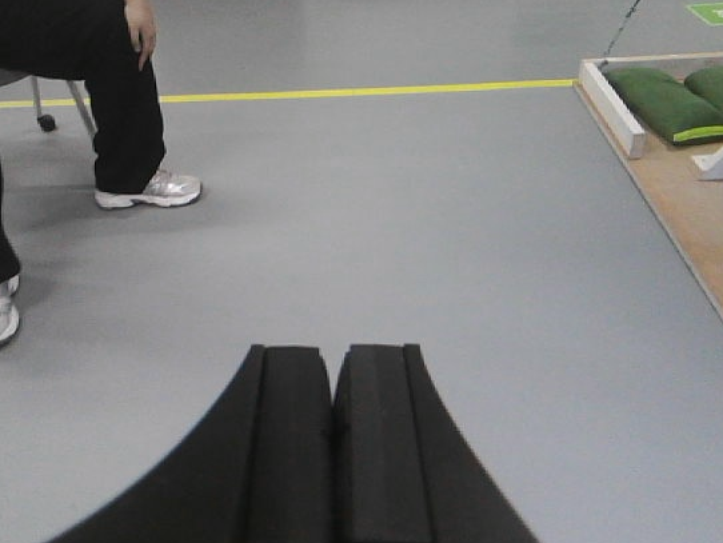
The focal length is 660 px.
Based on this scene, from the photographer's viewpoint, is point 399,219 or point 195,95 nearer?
point 399,219

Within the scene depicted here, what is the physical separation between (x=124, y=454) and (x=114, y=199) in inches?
32.57

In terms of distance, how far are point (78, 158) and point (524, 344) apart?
149.4cm

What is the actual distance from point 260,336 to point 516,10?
221.4 centimetres

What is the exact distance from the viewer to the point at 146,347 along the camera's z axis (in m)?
1.38

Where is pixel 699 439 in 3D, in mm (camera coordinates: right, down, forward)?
(564, 279, 1156)

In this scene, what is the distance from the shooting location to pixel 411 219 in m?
1.70

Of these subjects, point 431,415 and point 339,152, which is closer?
point 431,415

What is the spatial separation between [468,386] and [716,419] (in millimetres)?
418

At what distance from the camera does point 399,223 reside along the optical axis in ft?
5.52

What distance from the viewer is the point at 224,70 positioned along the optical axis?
2565 mm

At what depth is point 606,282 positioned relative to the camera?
147.7 centimetres

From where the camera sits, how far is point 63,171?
197.6 centimetres

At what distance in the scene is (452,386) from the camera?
126.3 cm

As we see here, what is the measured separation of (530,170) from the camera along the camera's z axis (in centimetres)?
185.6

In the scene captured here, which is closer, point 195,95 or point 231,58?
point 195,95

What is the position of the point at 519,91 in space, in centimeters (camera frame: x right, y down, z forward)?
(54.4, -62.1, 225.8)

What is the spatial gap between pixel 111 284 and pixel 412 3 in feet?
7.14

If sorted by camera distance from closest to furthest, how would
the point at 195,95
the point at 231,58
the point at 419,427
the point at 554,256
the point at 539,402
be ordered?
the point at 419,427
the point at 539,402
the point at 554,256
the point at 195,95
the point at 231,58

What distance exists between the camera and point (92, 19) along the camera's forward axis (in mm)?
1472

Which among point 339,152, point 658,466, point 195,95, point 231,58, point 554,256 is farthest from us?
point 231,58

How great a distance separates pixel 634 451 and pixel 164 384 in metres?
0.85

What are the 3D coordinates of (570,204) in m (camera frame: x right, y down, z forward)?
(0.536, -0.173, 1.716)
